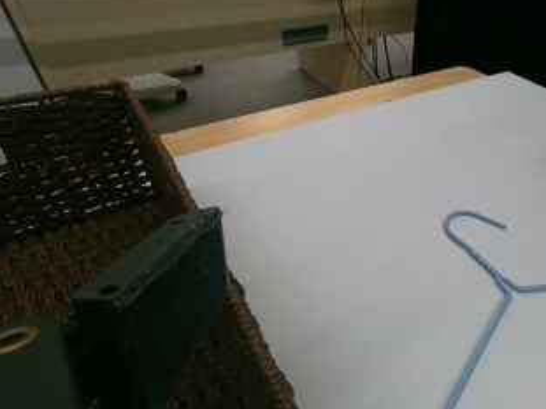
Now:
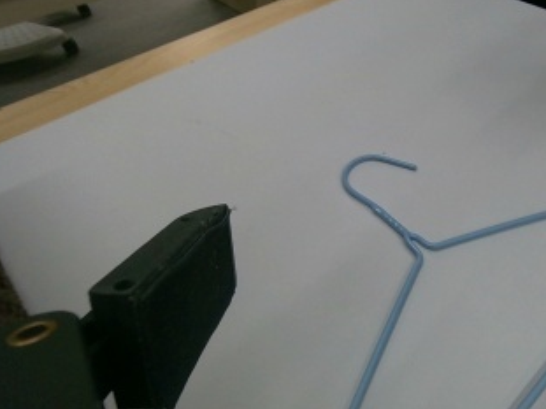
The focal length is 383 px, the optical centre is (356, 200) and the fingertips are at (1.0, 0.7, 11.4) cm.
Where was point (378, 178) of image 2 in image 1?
[474, 229]
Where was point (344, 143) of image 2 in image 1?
[444, 198]
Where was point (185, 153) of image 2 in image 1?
[318, 186]
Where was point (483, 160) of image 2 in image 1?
out of view
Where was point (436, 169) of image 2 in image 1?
[522, 230]
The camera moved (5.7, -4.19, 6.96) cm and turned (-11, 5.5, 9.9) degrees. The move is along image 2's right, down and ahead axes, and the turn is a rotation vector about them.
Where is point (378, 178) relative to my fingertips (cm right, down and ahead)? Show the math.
Match in image 1: (474, 229)
Lens distortion: small
Without the rotation = (474, 229) rotated by (11, -5.5, -9.9) degrees = (433, 138)
Shift in x = 433 - 378 = 55 px
Pixels from centre = 433 - 356 = 77 px
Depth = (focal length * move right - pixels from centre * move ahead) / shift = (383 * 5.7 - 77 * 6.96) / 55 = (2183.1 - 535.92) / 55 = 1647.18 / 55 = 29.9 cm
Right of the camera = (x - centre x) * depth / focal length = (378 - 356) * 29.9 / 383 = 1.7 cm
Down from the camera = (y - centre y) * depth / focal length = (178 - 200) * 29.9 / 383 = -1.7 cm
From the fingertips = (right, down, depth) - fingertips = (1.7, -1.7, 29.9) - (1.0, 0.7, 11.4) = (0.7, -2.4, 18.5) cm
Is that point where the fingertips would close? no
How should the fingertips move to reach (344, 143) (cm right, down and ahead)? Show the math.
Match in image 1: (444, 198)
Lens distortion: small
Without the rotation = (444, 198) rotated by (11, -5.5, -9.9) degrees = (400, 112)
Shift in x = 400 - 344 = 56 px
Pixels from centre = 400 - 356 = 44 px
Depth = (focal length * move right - pixels from centre * move ahead) / shift = (383 * 5.7 - 44 * 6.96) / 56 = (2183.1 - 306.24) / 56 = 1876.86 / 56 = 33.5 cm
Right of the camera = (x - centre x) * depth / focal length = (344 - 356) * 33.5 / 383 = -1.0 cm
Down from the camera = (y - centre y) * depth / focal length = (143 - 200) * 33.5 / 383 = -5.0 cm
From the fingertips = (right, down, depth) - fingertips = (-1.0, -5.0, 33.5) - (1.0, 0.7, 11.4) = (-2.0, -5.7, 22.1) cm
Is that point where the fingertips would close? no
